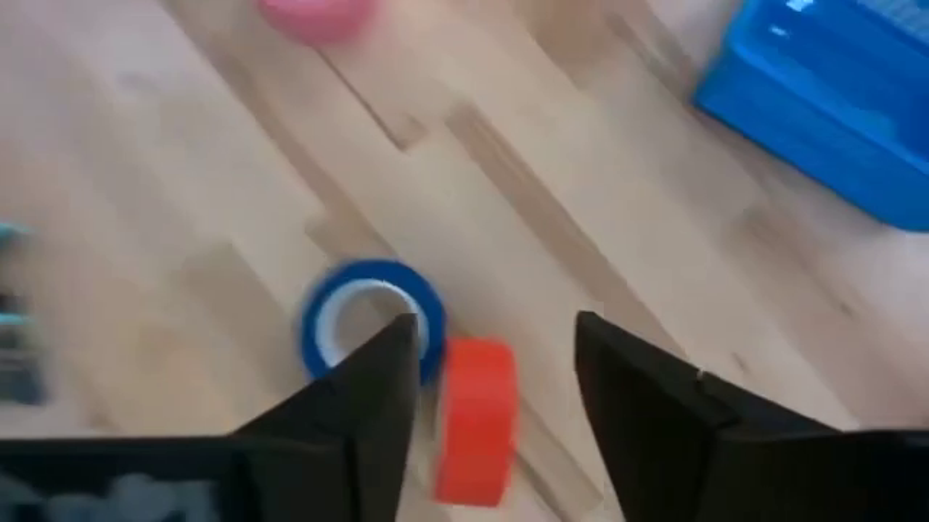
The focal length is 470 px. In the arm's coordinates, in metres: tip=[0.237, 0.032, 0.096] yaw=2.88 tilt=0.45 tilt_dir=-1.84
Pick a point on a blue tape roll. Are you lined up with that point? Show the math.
Blue tape roll: at (369, 319)
Going straight down, the gripper lands at: (485, 323)
Error right in the image ≈ -0.052 m
Error up in the image ≈ 0.003 m
Image right, in the arm's axes = (cos(yaw), sin(yaw)) = (cos(2.88), sin(2.88)) = (-0.966, 0.259)
Image up, in the arm's axes = (-sin(yaw), cos(yaw)) = (-0.259, -0.966)
Move = error right × image right + error up × image up = -0.052 × (-0.966, 0.259) + 0.003 × (-0.259, -0.966) = (0.049, -0.016) m
Goal = tip + move = (0.237, 0.032) + (0.049, -0.016) = (0.286, 0.016) m
Distance to move = √(0.049² + (-0.016)²) = 0.052 m
Lined up (within 0.02 m)? 0.052 ≥ 0.02, so no
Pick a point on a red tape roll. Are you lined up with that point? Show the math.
Red tape roll: at (476, 418)
Going straight down, the gripper lands at: (485, 323)
Error right in the image ≈ -0.006 m
Error up in the image ≈ -0.029 m
Image right, in the arm's axes = (cos(yaw), sin(yaw)) = (cos(2.88), sin(2.88)) = (-0.966, 0.259)
Image up, in the arm's axes = (-sin(yaw), cos(yaw)) = (-0.259, -0.966)
Move = error right × image right + error up × image up = -0.006 × (-0.966, 0.259) + (-0.029) × (-0.259, -0.966) = (0.013, 0.026) m
Goal = tip + move = (0.237, 0.032) + (0.013, 0.026) = (0.250, 0.058) m
Distance to move = √(0.013² + 0.026²) = 0.029 m
Lined up (within 0.02 m)? 0.029 ≥ 0.02, so no
